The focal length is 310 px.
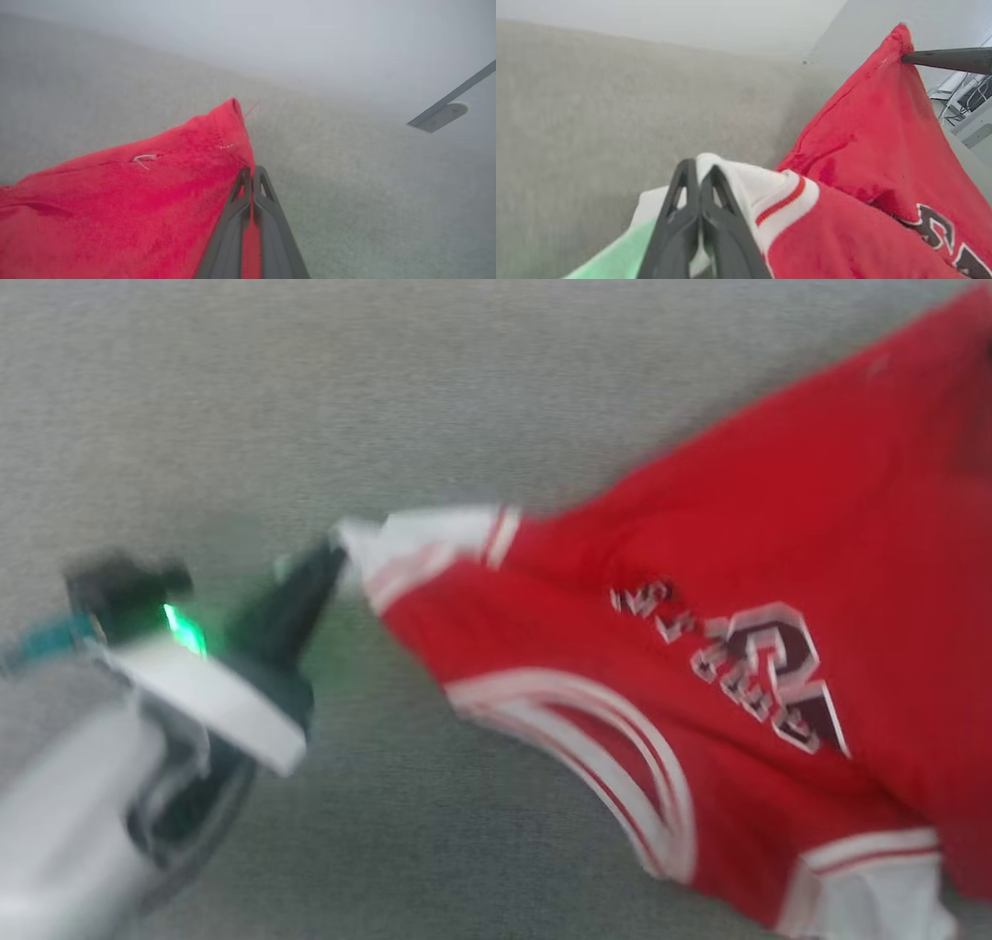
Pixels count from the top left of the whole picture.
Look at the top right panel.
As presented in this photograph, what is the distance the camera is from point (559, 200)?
159 millimetres

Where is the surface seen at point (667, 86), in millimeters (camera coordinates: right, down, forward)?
(-72, -49, 279)

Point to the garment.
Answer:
[863,230]

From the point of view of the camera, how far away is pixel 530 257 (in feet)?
0.442

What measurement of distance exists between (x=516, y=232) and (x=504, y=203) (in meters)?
0.019

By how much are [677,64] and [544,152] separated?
0.573ft

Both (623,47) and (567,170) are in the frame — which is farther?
(623,47)

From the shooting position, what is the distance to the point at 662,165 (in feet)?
0.687

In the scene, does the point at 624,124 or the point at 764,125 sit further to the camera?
the point at 764,125

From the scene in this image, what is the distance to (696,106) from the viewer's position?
276 mm

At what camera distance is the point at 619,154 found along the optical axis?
19.8 cm

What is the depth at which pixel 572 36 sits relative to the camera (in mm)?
269

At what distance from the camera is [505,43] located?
223 millimetres

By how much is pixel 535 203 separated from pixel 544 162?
28 millimetres

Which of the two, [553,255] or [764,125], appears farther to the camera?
[764,125]

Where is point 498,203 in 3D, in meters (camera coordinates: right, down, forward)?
(-0.125, 0.034, 0.142)

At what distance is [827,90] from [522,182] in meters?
0.390

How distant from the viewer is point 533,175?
6.32 inches
